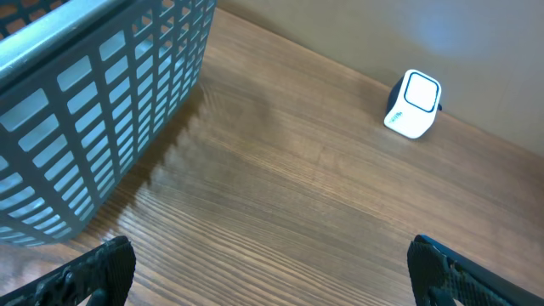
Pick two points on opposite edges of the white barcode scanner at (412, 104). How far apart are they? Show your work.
Physical size ≈ 13.9 cm
Endpoints: (399, 133), (427, 76)
Apparent size = √((427 - 399)² + (133 - 76)²) = 64 px
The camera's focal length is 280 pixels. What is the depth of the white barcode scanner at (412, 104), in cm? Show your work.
Depth = focal length × physical size / apparent size = 280 × 13.9 / 64 = 60.8 cm
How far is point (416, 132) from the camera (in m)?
0.592
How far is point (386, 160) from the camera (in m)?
0.552
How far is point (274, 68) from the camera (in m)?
0.611
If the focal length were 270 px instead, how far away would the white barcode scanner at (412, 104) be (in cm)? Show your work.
Depth = focal length × physical size / apparent size = 270 × 13.9 / 64 = 58.6 cm
